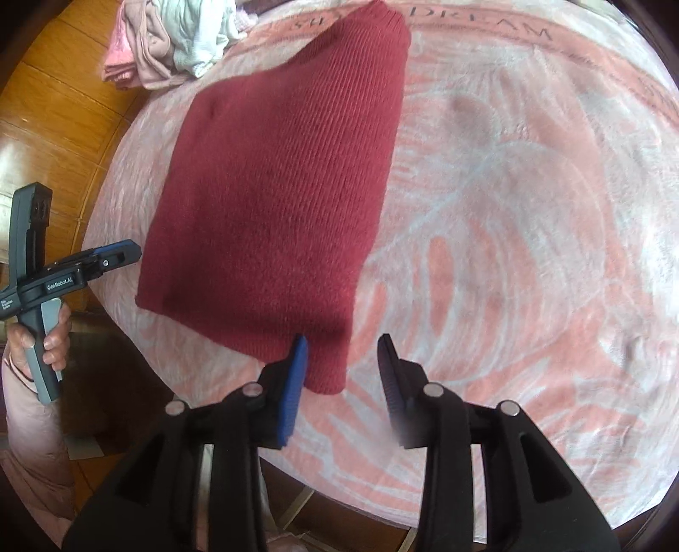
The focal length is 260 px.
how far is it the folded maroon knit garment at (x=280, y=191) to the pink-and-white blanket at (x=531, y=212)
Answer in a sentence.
They're about 16.8 cm apart.
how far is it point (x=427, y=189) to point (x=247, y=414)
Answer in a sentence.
They're about 17.1 cm apart.
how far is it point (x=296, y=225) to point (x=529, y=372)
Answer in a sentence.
They're about 18.0 cm apart.
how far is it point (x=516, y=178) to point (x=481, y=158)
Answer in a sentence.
They're about 3.0 cm apart.
